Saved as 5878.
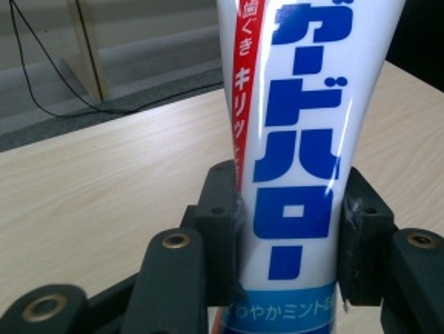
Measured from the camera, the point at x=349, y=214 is 0.08 metres away.
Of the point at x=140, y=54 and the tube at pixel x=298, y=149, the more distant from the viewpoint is the point at x=140, y=54.
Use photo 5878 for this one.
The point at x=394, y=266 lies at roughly 0.07 metres from the camera.
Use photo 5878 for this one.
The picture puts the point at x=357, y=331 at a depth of 0.26 metres.
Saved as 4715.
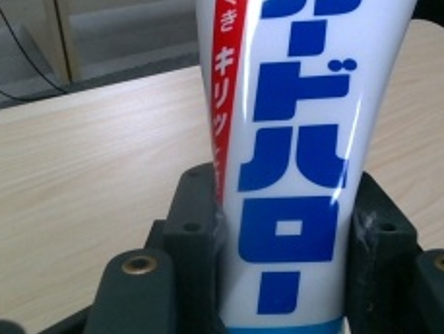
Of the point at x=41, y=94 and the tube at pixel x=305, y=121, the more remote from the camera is the point at x=41, y=94.
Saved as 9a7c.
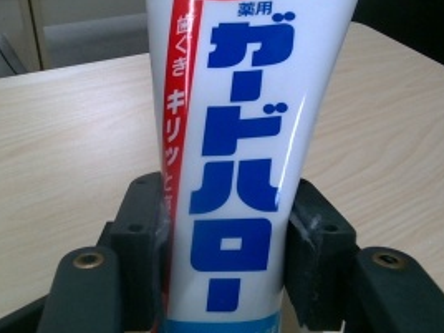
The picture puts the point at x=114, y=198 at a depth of 0.25 metres.
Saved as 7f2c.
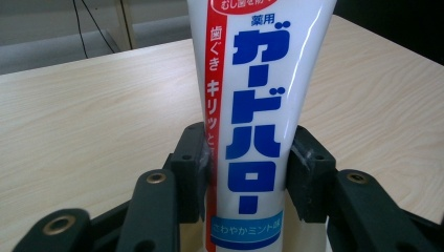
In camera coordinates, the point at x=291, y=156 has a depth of 0.08 metres.
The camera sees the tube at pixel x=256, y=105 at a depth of 0.08 metres.
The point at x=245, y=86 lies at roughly 0.08 metres from the camera.
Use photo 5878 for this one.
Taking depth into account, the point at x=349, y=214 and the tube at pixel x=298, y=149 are 0.02 metres apart.
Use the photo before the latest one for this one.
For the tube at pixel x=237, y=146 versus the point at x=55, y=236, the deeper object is the point at x=55, y=236.
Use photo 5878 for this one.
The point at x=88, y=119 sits 1.48 metres from the camera.
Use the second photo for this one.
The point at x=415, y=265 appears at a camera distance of 0.07 metres.
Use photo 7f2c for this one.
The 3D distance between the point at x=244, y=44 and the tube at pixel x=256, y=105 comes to 0.02 metres.
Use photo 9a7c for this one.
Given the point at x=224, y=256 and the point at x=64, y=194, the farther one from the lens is the point at x=64, y=194.
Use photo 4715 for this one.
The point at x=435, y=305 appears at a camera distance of 0.06 metres.
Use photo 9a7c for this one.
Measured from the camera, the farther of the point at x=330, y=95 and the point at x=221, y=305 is the point at x=330, y=95.
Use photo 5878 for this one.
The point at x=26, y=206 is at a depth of 0.33 metres.
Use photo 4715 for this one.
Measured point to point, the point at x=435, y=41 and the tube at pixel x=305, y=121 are 0.53 metres apart.
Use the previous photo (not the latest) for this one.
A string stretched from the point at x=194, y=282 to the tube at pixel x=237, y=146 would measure 0.03 metres.
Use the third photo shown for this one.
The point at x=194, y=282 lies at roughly 0.08 metres from the camera.
